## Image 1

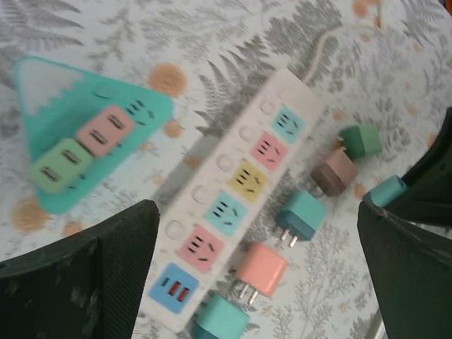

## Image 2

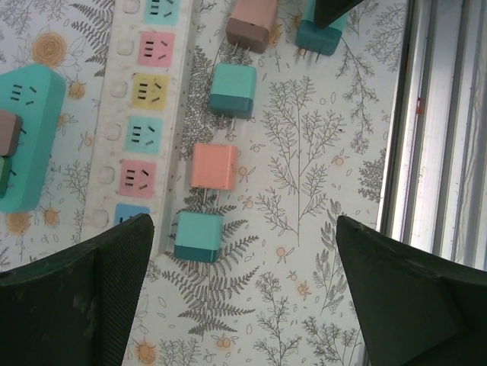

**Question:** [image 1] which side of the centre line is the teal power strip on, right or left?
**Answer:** left

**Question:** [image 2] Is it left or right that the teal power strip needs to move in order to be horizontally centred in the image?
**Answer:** right

